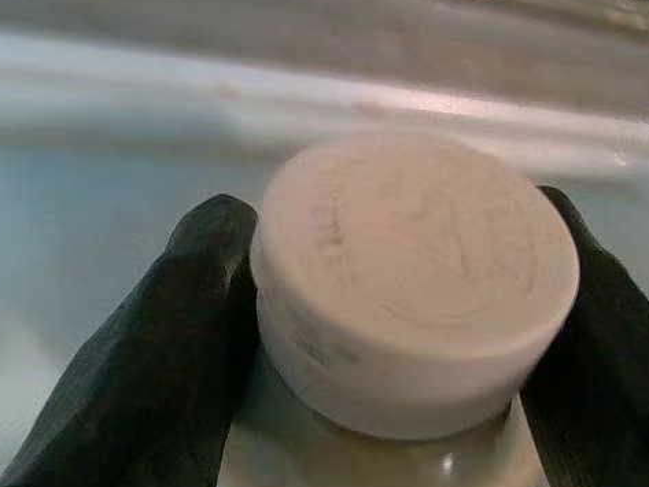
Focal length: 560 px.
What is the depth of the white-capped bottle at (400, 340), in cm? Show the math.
True size ≈ 3.2 cm
Opposite edges: (261, 335), (545, 347)
Size in pixels = √((545 - 261)² + (347 - 335)²) = 284 px
Depth = focal length · true size / size in pixels = 560 · 3.2 / 284 = 6.3 cm
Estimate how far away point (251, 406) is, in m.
0.07
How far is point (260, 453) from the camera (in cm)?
7.2
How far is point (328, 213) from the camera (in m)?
0.07
